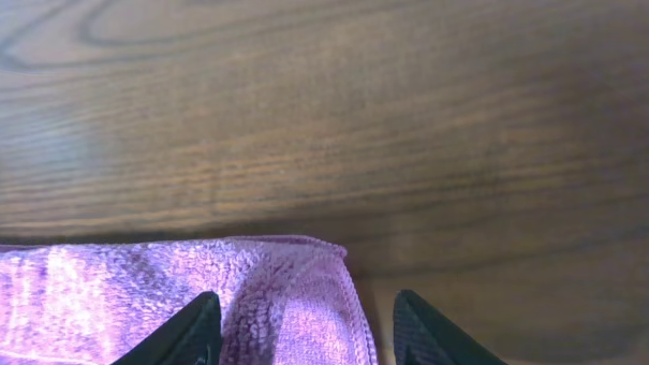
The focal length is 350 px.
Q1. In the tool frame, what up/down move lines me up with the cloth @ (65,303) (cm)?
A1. 5.4 cm down

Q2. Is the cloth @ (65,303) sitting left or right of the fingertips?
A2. left

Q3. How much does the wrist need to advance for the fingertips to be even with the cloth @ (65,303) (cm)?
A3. 6.3 cm

